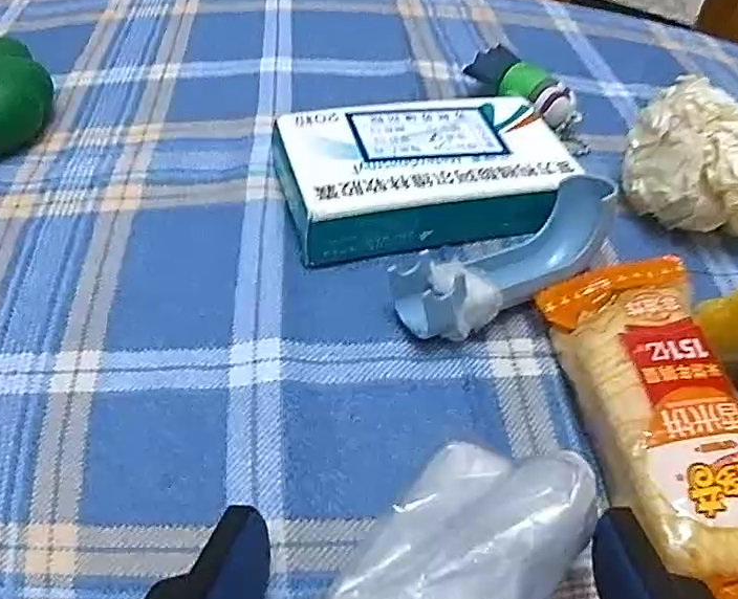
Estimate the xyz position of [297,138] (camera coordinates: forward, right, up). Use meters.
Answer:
(0.190, -0.022, 0.049)

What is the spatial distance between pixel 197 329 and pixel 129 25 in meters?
0.20

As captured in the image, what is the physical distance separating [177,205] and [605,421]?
0.461 feet

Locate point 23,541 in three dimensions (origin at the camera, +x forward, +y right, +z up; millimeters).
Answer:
(123, -80, -52)

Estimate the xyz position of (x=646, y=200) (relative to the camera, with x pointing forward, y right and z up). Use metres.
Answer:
(0.199, 0.091, 0.034)

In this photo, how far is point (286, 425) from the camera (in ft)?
0.49

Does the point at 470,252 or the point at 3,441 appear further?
the point at 470,252

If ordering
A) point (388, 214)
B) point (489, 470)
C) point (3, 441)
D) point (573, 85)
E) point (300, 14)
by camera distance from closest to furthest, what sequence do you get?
1. point (489, 470)
2. point (3, 441)
3. point (388, 214)
4. point (573, 85)
5. point (300, 14)

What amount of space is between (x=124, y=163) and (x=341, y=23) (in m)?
0.14

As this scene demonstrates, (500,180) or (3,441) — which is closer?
(3,441)

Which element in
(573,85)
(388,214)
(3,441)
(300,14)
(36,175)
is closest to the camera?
(3,441)

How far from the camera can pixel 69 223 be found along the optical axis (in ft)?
0.62

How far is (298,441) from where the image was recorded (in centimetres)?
14.6

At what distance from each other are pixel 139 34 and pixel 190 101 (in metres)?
0.07

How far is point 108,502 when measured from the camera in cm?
13.2

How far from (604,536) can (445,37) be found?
0.25m

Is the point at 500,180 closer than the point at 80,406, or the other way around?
the point at 80,406

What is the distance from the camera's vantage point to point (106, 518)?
129 mm

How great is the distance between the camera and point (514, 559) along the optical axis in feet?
0.33

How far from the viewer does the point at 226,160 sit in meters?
0.21

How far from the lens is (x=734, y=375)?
152 mm

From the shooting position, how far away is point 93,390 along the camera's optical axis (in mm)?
151

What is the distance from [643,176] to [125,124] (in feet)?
0.61
